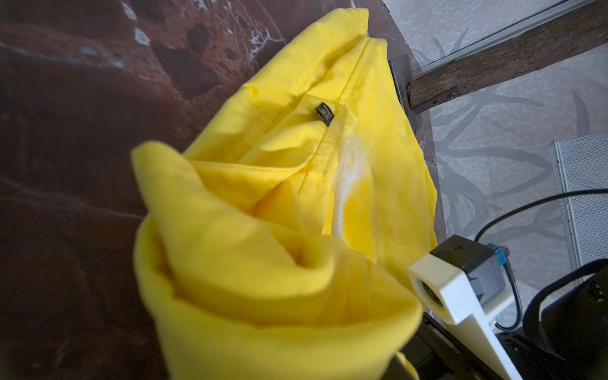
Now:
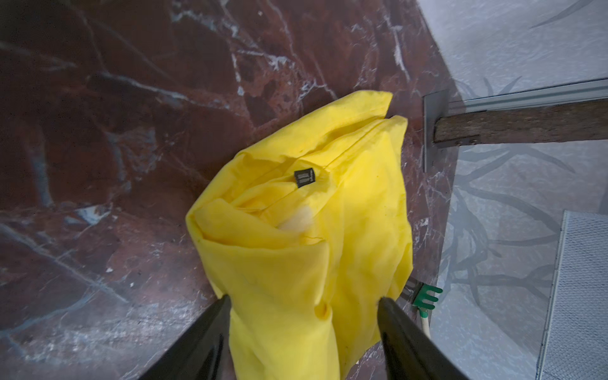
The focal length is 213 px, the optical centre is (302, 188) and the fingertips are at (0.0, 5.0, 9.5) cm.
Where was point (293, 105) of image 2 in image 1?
[245, 65]
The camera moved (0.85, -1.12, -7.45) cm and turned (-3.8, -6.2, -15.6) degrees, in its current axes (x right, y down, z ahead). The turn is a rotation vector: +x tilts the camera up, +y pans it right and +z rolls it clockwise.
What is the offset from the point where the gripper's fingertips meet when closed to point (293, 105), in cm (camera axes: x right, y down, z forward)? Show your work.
In image 1: (245, 65)
Lens distortion: small
Without the rotation = (245, 65) rotated by (3.8, 6.2, 15.6) degrees = (305, 39)
Disparity in y = 39 − 105 = -66 px
Pixels from centre = 39 − 188 = -149 px
Depth = (focal length × move down − pixels from centre × move ahead) ÷ disparity = (213 × (-1.12) − (-149) × (-7.45)) ÷ (-66) = (-238.56 − 1110.05) ÷ (-66) = -1348.61 ÷ (-66) = 20.4 cm
Right of the camera ≈ -0.8 cm
Down from the camera ≈ -7.5 cm
Offset = (right, down, depth) − fingertips = (-0.8, -7.5, 20.4) − (0.0, 5.0, 9.5) = (-0.8, -12.5, 10.9) cm
Would the fingertips close on that exact spot? no
